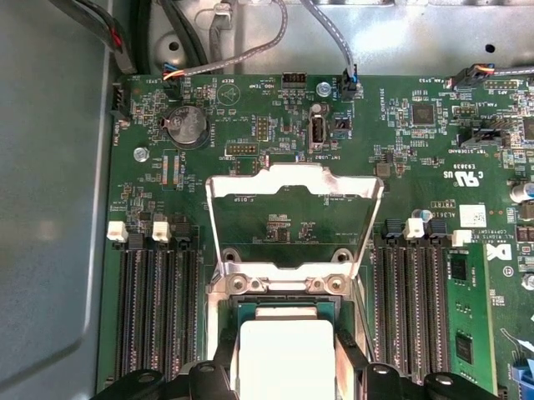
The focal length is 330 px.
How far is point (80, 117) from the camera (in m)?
0.148
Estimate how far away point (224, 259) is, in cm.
16.2
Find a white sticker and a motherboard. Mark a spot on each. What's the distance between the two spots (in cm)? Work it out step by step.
White sticker: at (471, 212), depth ~ 16.5 cm
Motherboard: at (445, 272), depth ~ 15.6 cm
Difference across the image ~ 3.4 cm
Depth difference = 16.5 - 15.6 = 0.9 cm
Distance = sqrt(difference across the image**2 + depth difference**2) = sqrt(3.4**2 + 0.9**2) = 3.5 cm
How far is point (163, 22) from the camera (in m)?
0.197
